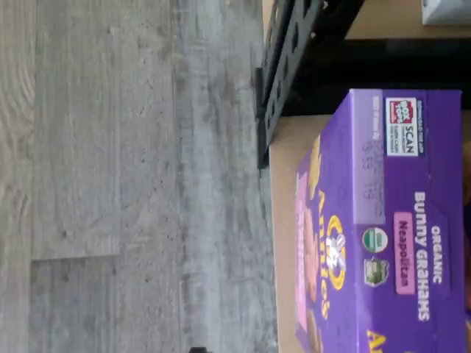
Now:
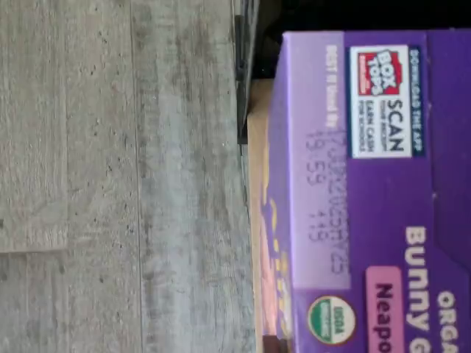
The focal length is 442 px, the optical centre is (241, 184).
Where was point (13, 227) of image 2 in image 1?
[74, 237]
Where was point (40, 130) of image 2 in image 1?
[98, 158]
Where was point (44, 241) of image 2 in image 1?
[100, 249]
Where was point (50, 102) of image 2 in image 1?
[106, 136]
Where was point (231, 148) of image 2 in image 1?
[252, 172]
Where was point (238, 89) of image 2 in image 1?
[258, 124]
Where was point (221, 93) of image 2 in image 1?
[244, 128]
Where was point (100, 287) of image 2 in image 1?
[145, 286]
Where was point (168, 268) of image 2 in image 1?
[201, 270]
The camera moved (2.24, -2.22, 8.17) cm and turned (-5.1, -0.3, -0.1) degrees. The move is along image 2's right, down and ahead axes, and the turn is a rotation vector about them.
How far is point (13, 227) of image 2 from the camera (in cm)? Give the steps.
Match in image 1: (74, 237)
Lens distortion: small
Without the rotation = (74, 237) rotated by (5.1, 0.3, 0.1) degrees = (78, 197)
Parallax in x = 78 - 13 = 65 px
Pixels from centre = 78 - 241 = -163 px
Depth = (focal length × move right - pixels from centre × move ahead) / parallax = (442 × 2.24 - (-163) × 8.17) / 65 = (990.08 - (-1331.71)) / 65 = 2321.79 / 65 = 35.7 cm
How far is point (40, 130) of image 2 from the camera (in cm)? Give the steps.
Match in image 1: (98, 158)
Lens distortion: small
Without the rotation = (98, 158) rotated by (5.1, 0.3, 0.1) degrees = (99, 118)
Parallax in x = 99 - 40 = 59 px
Pixels from centre = 99 - 241 = -142 px
Depth = (focal length × move right - pixels from centre × move ahead) / parallax = (442 × 2.24 - (-142) × 8.17) / 59 = (990.08 - (-1160.14)) / 59 = 2150.22 / 59 = 36.4 cm
